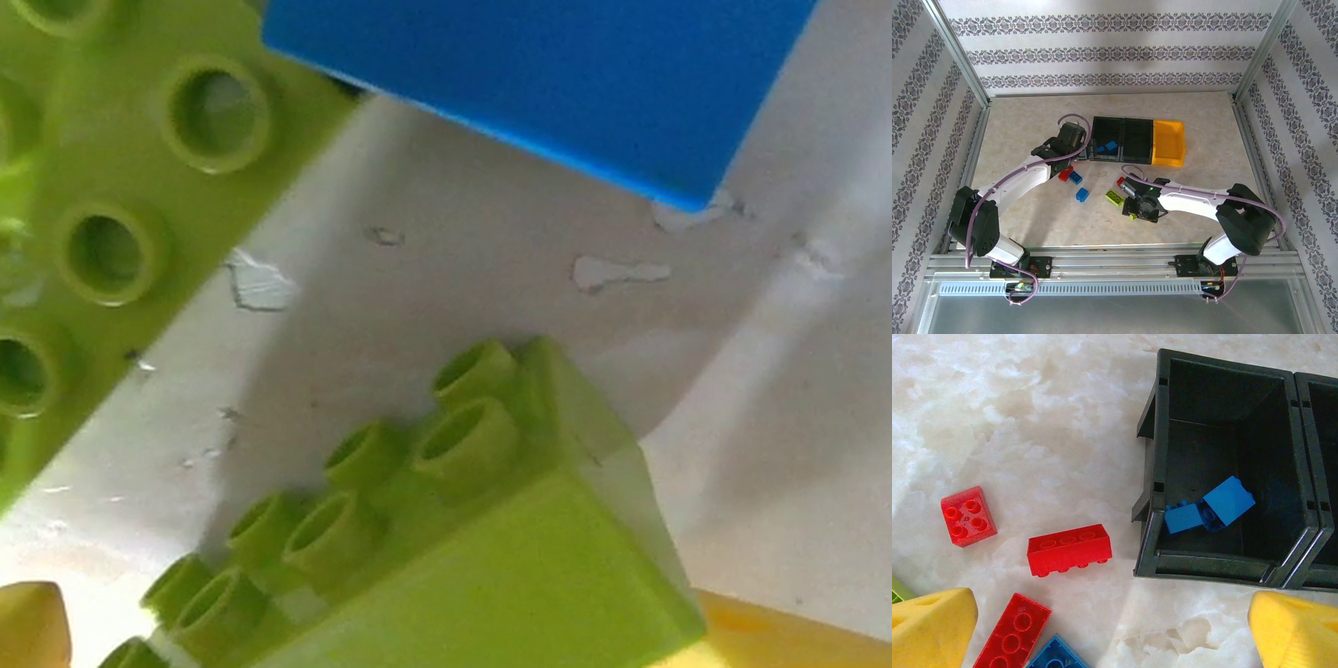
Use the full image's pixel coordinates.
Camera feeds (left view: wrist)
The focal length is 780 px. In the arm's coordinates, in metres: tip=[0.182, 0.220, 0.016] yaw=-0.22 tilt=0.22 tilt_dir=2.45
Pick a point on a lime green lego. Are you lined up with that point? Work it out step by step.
Lime green lego: at (399, 635)
Spot straight below the gripper: (345, 620)
Error right in the image ≈ 0.009 m
Error up in the image ≈ 0.016 m
Image right, in the arm's axes = (cos(yaw), sin(yaw)) = (cos(-0.22), sin(-0.22)) = (0.976, -0.218)
Image up, in the arm's axes = (-sin(yaw), cos(yaw)) = (0.218, 0.976)
Move = error right · image right + error up · image up = 0.009 · (0.976, -0.218) + 0.016 · (0.218, 0.976) = (0.012, 0.014) m
Goal = tip + move = (0.182, 0.220) + (0.012, 0.014) = (0.194, 0.234) m
Length of the move = √(0.012² + 0.014²) = 0.018 m
Lined up (within 0.02 m)? 0.018 < 0.02, so yes
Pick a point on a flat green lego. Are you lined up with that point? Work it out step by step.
Flat green lego: at (46, 183)
Spot straight below the gripper: (345, 620)
Error right in the image ≈ -0.026 m
Error up in the image ≈ 0.054 m
Image right, in the arm's axes = (cos(yaw), sin(yaw)) = (cos(-0.22), sin(-0.22)) = (0.976, -0.218)
Image up, in the arm's axes = (-sin(yaw), cos(yaw)) = (0.218, 0.976)
Move = error right · image right + error up · image up = -0.026 · (0.976, -0.218) + 0.054 · (0.218, 0.976) = (-0.014, 0.058) m
Goal = tip + move = (0.182, 0.220) + (-0.014, 0.058) = (0.168, 0.278) m
Length of the move = √((-0.014)² + 0.058²) = 0.060 m
Lined up (within 0.02 m)? 0.060 ≥ 0.02, so no
